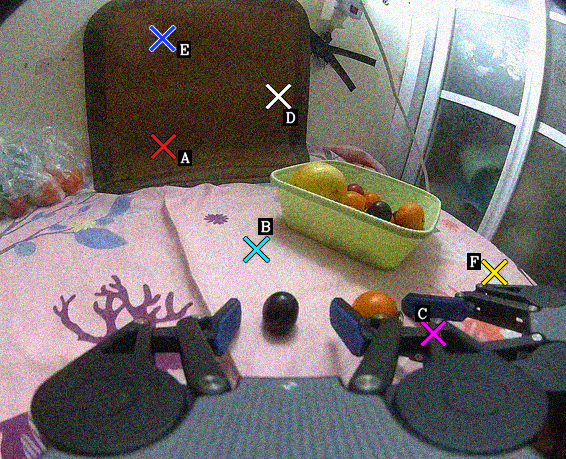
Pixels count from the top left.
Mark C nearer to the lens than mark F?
yep
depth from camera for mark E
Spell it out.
ten inches
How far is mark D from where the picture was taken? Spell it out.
sixteen inches
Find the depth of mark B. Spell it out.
nine inches
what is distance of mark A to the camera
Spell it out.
fourteen inches
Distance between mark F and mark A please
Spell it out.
twenty inches
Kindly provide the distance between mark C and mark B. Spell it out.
seven inches
